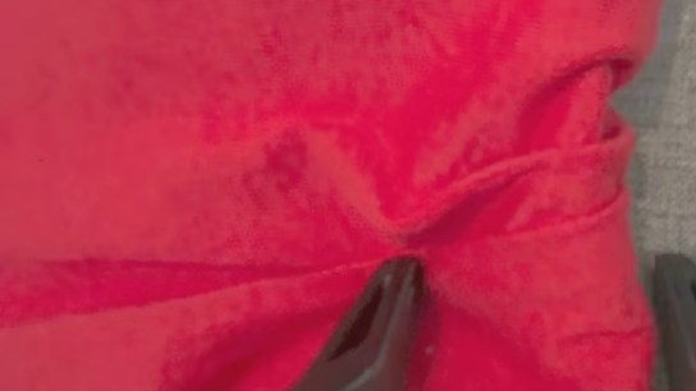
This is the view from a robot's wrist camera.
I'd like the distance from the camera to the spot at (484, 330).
Approx. 99 millimeters

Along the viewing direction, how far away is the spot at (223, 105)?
Approx. 129 millimeters

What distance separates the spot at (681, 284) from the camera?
Approx. 82 millimeters

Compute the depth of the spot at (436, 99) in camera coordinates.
Approx. 107 millimeters

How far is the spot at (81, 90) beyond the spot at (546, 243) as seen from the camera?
Approx. 56 millimeters

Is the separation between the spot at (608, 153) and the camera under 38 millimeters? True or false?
False

